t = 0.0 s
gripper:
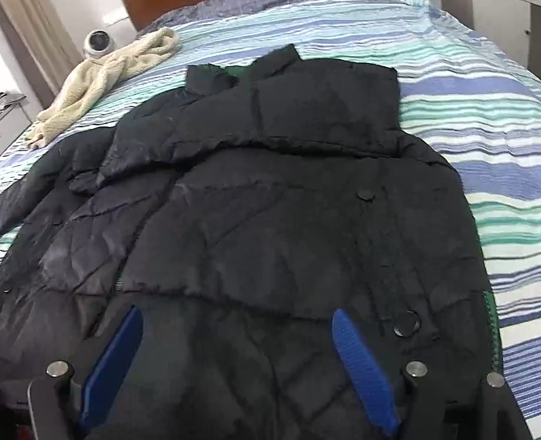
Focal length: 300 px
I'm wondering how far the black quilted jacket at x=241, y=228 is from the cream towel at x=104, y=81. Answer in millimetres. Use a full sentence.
The actual distance between the cream towel at x=104, y=81 and the black quilted jacket at x=241, y=228 is close to 779 millimetres.
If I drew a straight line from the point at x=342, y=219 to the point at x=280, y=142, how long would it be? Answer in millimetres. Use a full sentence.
The point at x=342, y=219 and the point at x=280, y=142 sit about 113 millimetres from each other.
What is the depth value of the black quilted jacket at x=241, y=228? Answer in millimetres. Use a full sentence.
The black quilted jacket at x=241, y=228 lies at roughly 207 millimetres from the camera.
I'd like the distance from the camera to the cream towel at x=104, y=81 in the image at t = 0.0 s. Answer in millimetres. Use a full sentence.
In camera coordinates, the cream towel at x=104, y=81 in the image at t = 0.0 s has a depth of 701 millimetres.
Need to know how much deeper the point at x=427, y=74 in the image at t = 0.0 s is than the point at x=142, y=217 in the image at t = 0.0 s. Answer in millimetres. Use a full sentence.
How much farther the point at x=427, y=74 in the image at t = 0.0 s is than the point at x=142, y=217 in the image at t = 0.0 s from the camera: 145 millimetres.
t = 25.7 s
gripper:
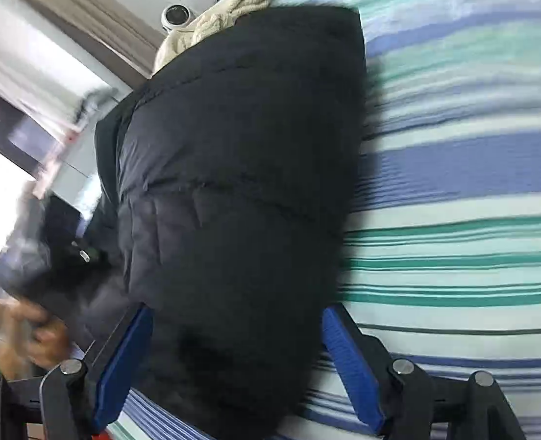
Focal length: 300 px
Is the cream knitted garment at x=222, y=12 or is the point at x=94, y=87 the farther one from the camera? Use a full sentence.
Of the cream knitted garment at x=222, y=12 and the point at x=94, y=87, the one sitting further away is the point at x=94, y=87.
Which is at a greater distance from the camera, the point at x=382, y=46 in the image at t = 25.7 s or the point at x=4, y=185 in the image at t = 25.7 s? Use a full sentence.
Seen from the camera, of the point at x=382, y=46 in the image at t = 25.7 s and the point at x=4, y=185 in the image at t = 25.7 s the further one is the point at x=4, y=185 in the image at t = 25.7 s.
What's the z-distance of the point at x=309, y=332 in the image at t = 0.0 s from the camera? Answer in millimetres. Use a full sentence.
The point at x=309, y=332 in the image at t = 0.0 s lies at roughly 154 millimetres from the camera.
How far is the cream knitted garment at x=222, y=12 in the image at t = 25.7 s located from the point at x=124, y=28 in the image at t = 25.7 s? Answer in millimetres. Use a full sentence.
Taking depth into account, the cream knitted garment at x=222, y=12 in the image at t = 25.7 s and the point at x=124, y=28 in the image at t = 25.7 s are 1618 millimetres apart.
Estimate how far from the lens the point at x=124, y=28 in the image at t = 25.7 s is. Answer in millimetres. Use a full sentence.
From where the picture was taken, the point at x=124, y=28 in the image at t = 25.7 s is about 1762 millimetres away.
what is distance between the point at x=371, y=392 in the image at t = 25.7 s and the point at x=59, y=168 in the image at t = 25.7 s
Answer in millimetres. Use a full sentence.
A straight line from the point at x=371, y=392 in the image at t = 25.7 s to the point at x=59, y=168 in the image at t = 25.7 s would be 2061 millimetres long.
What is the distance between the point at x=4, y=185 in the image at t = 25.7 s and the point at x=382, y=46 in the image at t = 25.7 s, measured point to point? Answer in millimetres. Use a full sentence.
The segment joining the point at x=4, y=185 in the image at t = 25.7 s and the point at x=382, y=46 in the image at t = 25.7 s has a length of 2982 millimetres.
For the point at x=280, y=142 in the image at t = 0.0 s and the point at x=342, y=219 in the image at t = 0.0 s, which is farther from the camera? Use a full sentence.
Of the point at x=280, y=142 in the image at t = 0.0 s and the point at x=342, y=219 in the image at t = 0.0 s, the camera is farther from the point at x=280, y=142 in the image at t = 0.0 s.
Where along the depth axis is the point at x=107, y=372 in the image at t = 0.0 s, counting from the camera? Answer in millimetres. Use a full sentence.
The point at x=107, y=372 in the image at t = 0.0 s sits 70 millimetres from the camera.
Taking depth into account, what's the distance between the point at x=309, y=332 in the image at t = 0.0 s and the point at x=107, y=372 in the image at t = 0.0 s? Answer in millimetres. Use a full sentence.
A string stretched from the point at x=309, y=332 in the image at t = 0.0 s to the point at x=107, y=372 in the image at t = 0.0 s would measure 109 millimetres.
